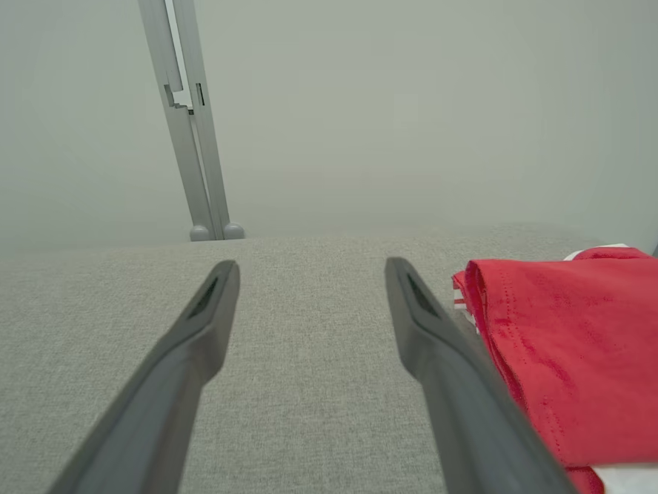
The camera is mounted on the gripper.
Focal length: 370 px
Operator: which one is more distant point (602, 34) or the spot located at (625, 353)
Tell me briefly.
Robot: It's point (602, 34).
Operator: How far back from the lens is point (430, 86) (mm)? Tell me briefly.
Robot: Approximately 630 millimeters.
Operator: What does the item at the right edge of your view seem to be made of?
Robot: It seems to be made of soft fabric.
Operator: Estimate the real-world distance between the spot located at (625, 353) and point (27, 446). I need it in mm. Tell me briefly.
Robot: About 358 millimeters apart.
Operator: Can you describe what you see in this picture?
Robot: Two dark gray gripper fingers reach over a gray, textured surface with folded red and white cloth at the right, and a pale wall or panel with a gray metal strip stands behind.
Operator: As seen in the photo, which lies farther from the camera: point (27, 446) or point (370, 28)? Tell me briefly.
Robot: Point (370, 28) sits farther back.
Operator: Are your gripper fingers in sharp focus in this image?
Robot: No, the gripper fingers look somewhat blurry, especially toward the bottom of the image.
